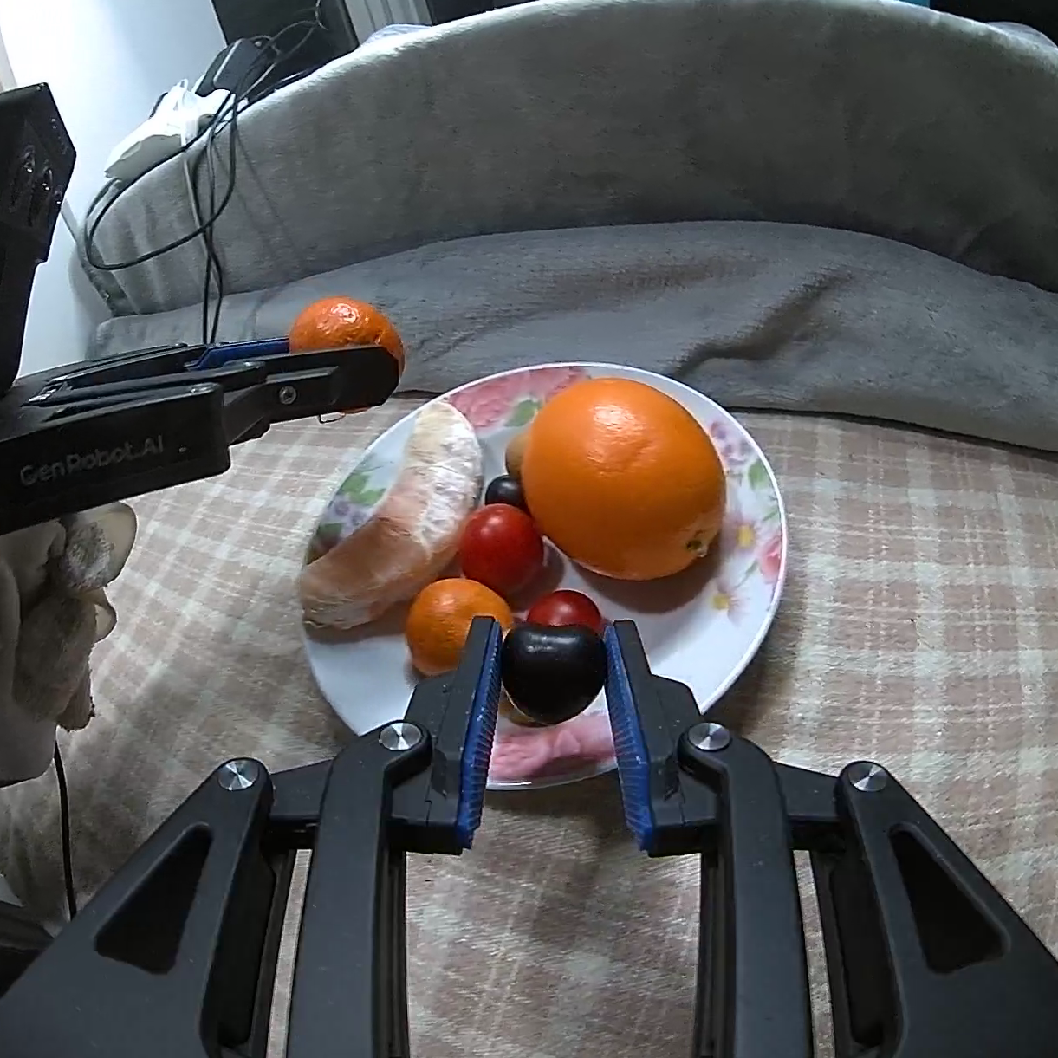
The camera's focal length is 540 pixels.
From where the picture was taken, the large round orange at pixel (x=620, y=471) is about 15 centimetres away.
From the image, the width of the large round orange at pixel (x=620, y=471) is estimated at 6 centimetres.
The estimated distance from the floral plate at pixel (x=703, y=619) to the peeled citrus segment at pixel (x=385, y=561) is 11 centimetres.
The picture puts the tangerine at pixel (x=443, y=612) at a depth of 17 centimetres.
